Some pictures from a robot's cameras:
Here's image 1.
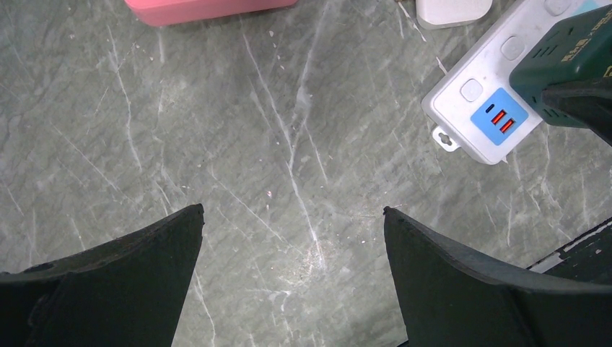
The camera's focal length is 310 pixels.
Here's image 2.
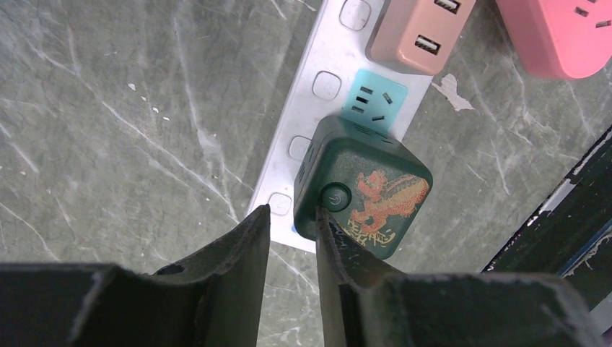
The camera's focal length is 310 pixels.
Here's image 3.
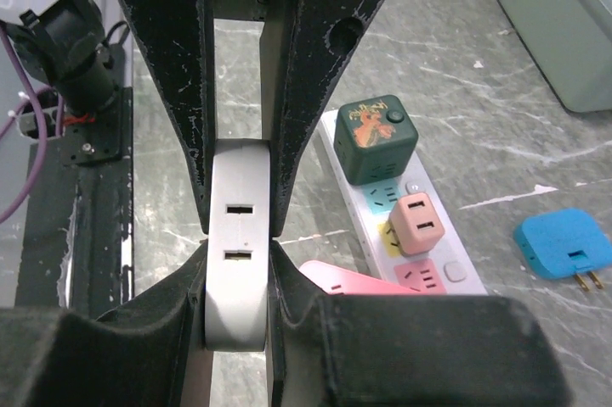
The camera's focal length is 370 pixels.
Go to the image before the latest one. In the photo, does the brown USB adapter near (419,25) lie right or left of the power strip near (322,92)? Right.
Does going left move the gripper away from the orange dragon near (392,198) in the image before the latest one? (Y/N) Y.
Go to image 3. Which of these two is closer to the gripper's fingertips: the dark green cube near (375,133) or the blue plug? The dark green cube.
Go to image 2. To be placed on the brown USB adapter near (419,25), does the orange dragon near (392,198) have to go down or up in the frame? Up.
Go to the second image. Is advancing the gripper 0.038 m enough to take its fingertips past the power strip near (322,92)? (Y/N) N.
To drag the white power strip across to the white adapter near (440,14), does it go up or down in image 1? Up.
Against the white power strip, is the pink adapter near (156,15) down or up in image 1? Up.
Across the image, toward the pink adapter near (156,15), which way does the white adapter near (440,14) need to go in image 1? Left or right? Left.
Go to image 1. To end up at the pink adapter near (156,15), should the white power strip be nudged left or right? Left.
